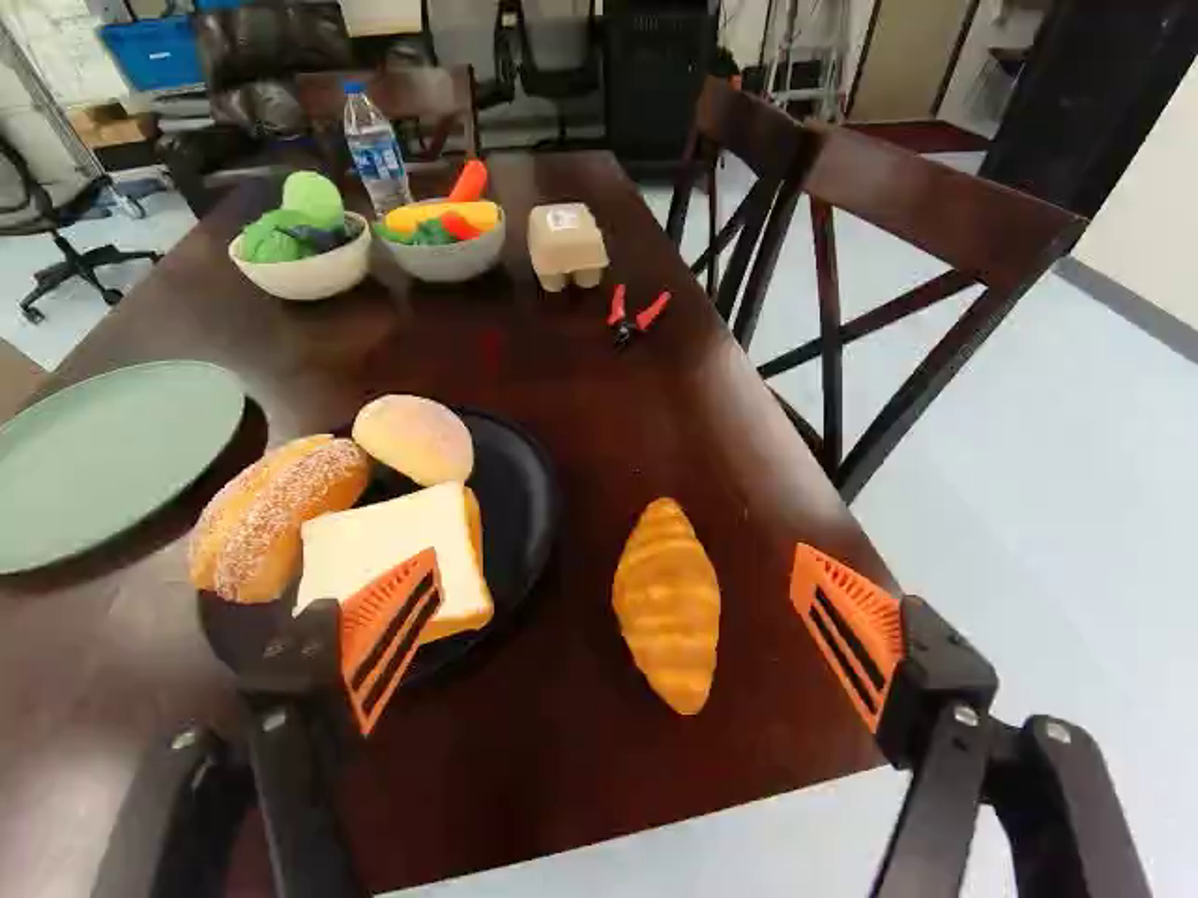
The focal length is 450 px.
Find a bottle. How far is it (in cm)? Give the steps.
Location: (375, 154)
Edge pixels: (350, 154), (396, 140)
Size in pixels = sqrt((396 - 350)**2 + (154 - 140)**2) = 48 px
Real size ~ 6.7 cm
Distance = focal length * real size / size in pixels = 450 * 6.7 / 48 = 62.8 cm
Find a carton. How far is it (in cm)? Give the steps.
Location: (564, 244)
Edge pixels: (528, 250), (603, 242)
Size in pixels = sqrt((603 - 528)**2 + (250 - 242)**2) = 75 px
Real size ~ 9.6 cm
Distance = focal length * real size / size in pixels = 450 * 9.6 / 75 = 57.6 cm
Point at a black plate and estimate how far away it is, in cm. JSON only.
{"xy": [534, 502], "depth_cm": 36.3}
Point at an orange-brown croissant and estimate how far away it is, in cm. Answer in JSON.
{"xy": [667, 605], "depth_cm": 26.9}
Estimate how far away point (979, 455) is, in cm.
138.3
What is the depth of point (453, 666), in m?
0.286
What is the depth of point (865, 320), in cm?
62.6
